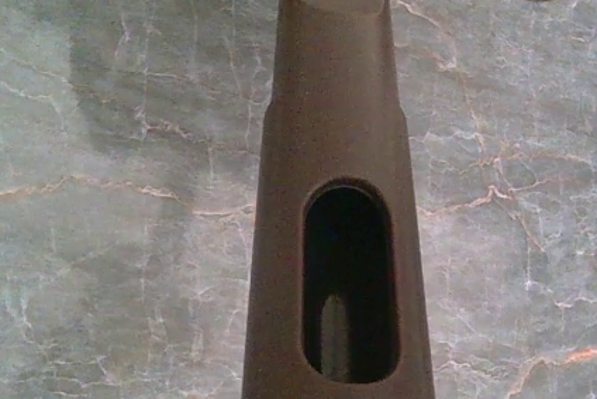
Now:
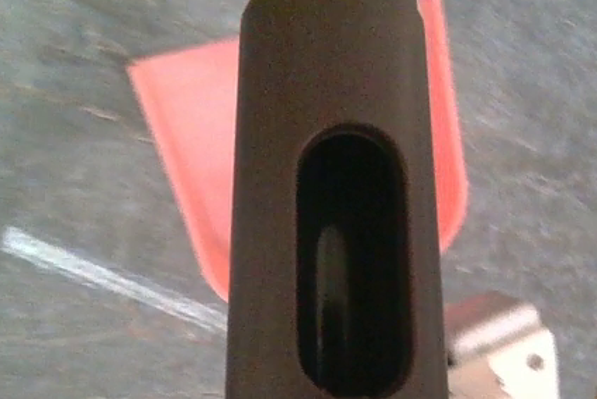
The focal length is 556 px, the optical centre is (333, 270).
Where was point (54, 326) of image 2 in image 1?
out of view
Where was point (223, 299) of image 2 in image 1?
hidden
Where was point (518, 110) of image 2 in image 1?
[562, 126]
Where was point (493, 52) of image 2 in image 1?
[520, 76]
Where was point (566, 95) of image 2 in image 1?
out of view
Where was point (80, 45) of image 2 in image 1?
[131, 128]
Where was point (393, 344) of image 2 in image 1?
on the gripper
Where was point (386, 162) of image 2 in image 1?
on the gripper
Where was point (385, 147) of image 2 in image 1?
on the gripper
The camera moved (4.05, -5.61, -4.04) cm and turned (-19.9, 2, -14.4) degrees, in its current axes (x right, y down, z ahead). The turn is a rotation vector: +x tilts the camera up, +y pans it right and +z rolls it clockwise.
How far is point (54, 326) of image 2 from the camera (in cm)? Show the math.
Match in image 1: out of view, so can't triangulate
Depth by eye ≈ 27.0 cm
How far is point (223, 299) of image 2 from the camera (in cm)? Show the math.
Match in image 1: hidden, so can't triangulate
Depth by eye ≈ 29.4 cm
